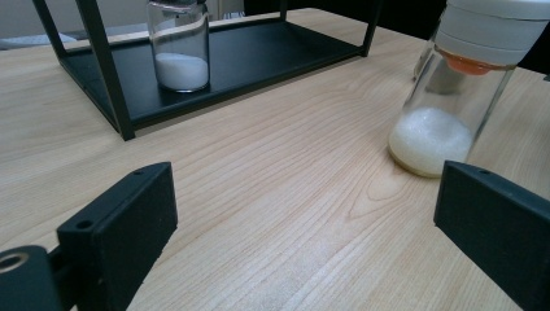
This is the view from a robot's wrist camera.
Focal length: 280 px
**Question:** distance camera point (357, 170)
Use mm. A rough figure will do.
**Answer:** 243 mm

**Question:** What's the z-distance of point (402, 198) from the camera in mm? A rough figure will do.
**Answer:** 220 mm

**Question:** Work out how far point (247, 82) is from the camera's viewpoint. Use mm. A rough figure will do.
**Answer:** 329 mm

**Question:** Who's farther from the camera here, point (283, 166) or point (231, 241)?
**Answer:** point (283, 166)

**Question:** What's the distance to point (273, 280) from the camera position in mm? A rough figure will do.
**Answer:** 156 mm

